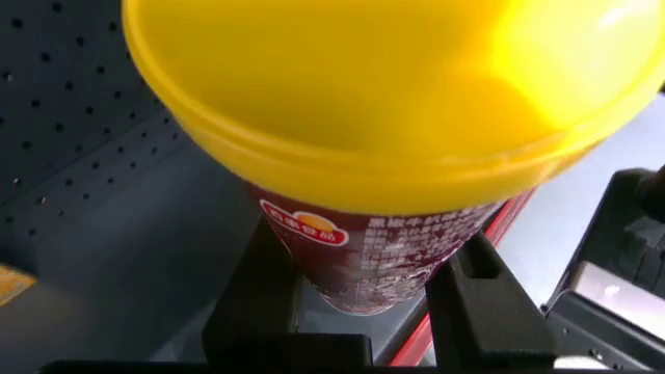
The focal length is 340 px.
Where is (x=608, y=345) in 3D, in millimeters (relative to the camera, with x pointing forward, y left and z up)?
(403, -331, -185)

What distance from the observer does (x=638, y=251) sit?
17.70 inches

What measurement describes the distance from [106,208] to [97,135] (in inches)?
2.75

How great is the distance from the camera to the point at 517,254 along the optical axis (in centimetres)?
48.1

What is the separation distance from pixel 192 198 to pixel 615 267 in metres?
0.525

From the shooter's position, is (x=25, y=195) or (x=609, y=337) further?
(x=609, y=337)

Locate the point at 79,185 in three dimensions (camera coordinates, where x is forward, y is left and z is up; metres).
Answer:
(0.300, 0.225, 0.005)

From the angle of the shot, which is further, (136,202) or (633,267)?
(633,267)

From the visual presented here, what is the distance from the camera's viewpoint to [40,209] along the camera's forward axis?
0.283 meters

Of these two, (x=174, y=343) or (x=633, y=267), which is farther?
(x=633, y=267)

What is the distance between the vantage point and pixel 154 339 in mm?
261

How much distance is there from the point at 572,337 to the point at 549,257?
11.2cm

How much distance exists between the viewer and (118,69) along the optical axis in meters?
0.273

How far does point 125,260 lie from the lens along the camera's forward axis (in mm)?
291

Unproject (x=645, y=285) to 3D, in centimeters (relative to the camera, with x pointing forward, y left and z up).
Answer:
(42.3, -39.4, -11.8)

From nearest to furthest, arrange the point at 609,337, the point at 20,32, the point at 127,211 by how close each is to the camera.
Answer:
the point at 20,32, the point at 127,211, the point at 609,337

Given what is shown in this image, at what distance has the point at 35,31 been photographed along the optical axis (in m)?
0.220

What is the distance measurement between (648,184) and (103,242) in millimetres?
665

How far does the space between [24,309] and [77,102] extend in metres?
0.167

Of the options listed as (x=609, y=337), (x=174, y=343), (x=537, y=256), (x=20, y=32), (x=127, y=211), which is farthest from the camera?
(x=537, y=256)

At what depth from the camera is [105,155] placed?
304 millimetres

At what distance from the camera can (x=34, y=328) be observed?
25.7cm

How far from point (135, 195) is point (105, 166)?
1.45 inches
